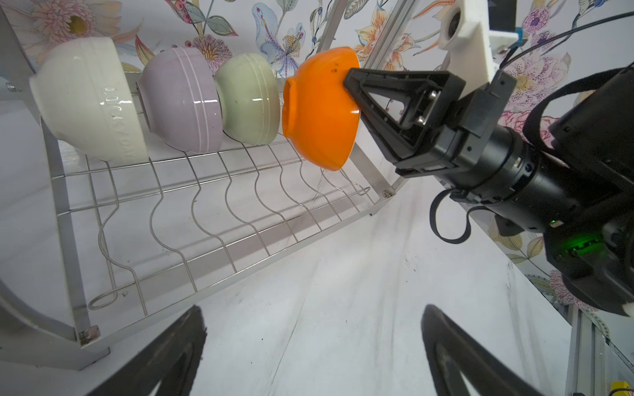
Which object has the larger distance to the gripper's fingertips, the orange bowl at (320,110) or the lilac bowl at (177,87)?
A) the lilac bowl
B) the orange bowl
A

Direction in the image for moving the orange bowl at (320,110) to the dish rack at (168,233)? Choose up or down.
A) up
B) down
B

Need to move the gripper toward the dish rack at (168,233) — which way sideways should it go?
A) left
B) right
A

in the photo, which way should the gripper shift sideways to get out of the way of the pale green bowl at (243,79)?
A) right
B) left
A

To place the dish rack at (168,233) at the pale green bowl at (243,79), would a person move it down or up in the picture?
A) up
B) down
A

